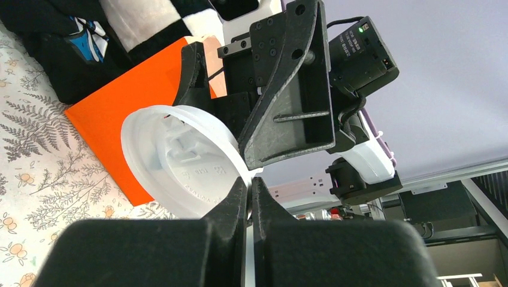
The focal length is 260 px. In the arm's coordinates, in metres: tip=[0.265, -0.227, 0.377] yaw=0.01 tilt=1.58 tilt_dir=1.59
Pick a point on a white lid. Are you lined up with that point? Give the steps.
White lid: pixel (184, 161)
Where the gripper would land if lowered vertically: (170, 204)
Offset right in the picture ~ -0.014 m, ignoring height (the point only appears right of the landing spot because of the viewpoint)
Offset up in the picture ~ 0.020 m
Picture right, in the arm's axes = (cos(yaw), sin(yaw)) = (cos(0.01), sin(0.01)) = (1.000, 0.010)
Picture up, in the arm's axes = (-sin(yaw), cos(yaw)) = (-0.010, 1.000)
Move = offset right * picture right + offset up * picture up = -0.014 * (1.000, 0.010) + 0.020 * (-0.010, 1.000) = (-0.014, 0.020) m
New position = tip + move = (0.265, -0.227) + (-0.014, 0.020) = (0.251, -0.207) m
Length of the move = sqrt((-0.014)**2 + 0.020**2) = 0.024 m
Lined up (within 0.02 m)? 0.024 >= 0.02, so no
